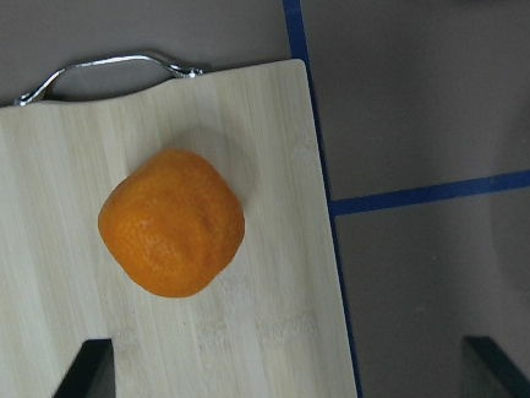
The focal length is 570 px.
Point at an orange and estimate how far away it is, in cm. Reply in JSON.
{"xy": [170, 221], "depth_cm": 27.4}
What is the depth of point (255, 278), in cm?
35.0
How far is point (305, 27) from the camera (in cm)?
33.1
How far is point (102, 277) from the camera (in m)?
0.357
